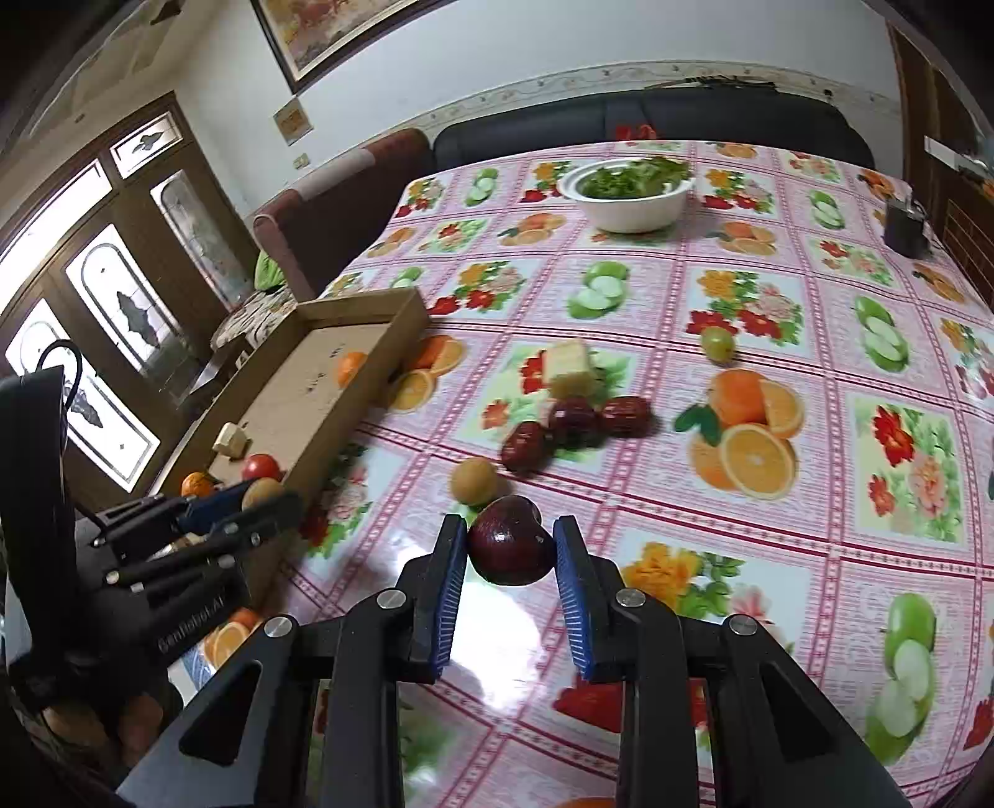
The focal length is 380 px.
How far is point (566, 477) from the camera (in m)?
0.205
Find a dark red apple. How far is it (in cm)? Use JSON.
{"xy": [512, 550], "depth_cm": 11.2}
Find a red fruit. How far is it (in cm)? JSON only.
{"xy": [256, 467], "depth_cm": 24.2}
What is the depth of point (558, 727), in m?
0.123
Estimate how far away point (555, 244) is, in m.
0.376
